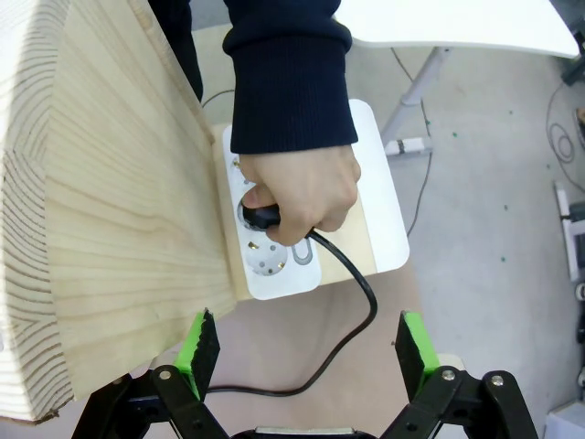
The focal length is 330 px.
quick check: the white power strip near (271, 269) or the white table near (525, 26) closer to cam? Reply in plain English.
It's the white power strip.
